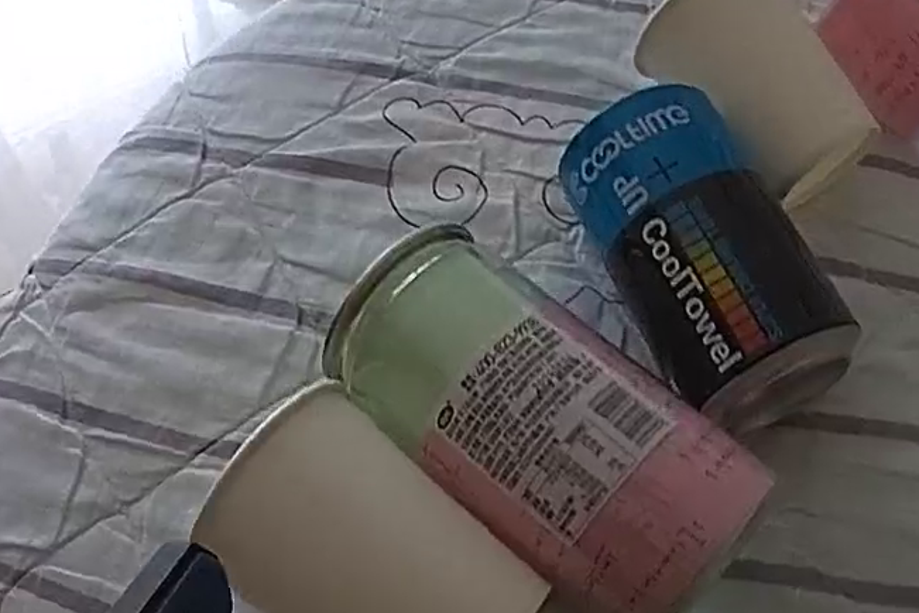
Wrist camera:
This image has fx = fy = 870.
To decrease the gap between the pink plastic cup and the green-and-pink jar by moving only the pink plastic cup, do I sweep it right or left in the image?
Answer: left
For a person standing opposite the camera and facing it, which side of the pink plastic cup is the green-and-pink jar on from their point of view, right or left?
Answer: right
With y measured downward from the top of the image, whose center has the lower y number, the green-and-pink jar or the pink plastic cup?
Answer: the pink plastic cup
